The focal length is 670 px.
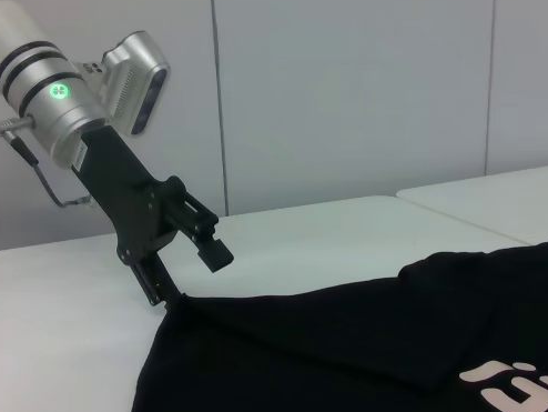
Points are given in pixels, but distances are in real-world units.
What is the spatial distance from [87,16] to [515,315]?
564 millimetres

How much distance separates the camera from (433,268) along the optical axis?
0.584 metres

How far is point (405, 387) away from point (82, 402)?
0.200 meters

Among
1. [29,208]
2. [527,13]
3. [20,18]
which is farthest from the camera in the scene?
[527,13]

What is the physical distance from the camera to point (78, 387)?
44.0 centimetres

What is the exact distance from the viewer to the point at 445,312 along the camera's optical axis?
0.499 metres

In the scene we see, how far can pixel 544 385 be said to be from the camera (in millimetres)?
398

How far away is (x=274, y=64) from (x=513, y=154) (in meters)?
0.395

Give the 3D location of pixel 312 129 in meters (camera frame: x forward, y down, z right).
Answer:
(0.891, -0.102, 0.051)

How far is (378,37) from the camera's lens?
0.889m

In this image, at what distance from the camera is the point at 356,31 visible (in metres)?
0.878

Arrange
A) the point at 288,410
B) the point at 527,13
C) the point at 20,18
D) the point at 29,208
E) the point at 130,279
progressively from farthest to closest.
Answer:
the point at 527,13 → the point at 29,208 → the point at 130,279 → the point at 20,18 → the point at 288,410

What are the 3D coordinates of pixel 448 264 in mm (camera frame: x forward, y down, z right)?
(587, 51, 153)

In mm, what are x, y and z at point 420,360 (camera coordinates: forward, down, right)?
(432, 99, 95)

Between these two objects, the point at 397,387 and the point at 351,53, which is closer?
the point at 397,387

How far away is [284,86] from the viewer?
86.5cm

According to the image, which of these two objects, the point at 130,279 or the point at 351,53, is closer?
the point at 130,279

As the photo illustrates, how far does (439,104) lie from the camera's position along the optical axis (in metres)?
0.941

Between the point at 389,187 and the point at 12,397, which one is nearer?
the point at 12,397

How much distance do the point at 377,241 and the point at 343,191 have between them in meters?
0.235

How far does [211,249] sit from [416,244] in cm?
27.7

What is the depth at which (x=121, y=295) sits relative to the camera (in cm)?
59.0

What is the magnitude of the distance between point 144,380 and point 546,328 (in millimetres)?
278
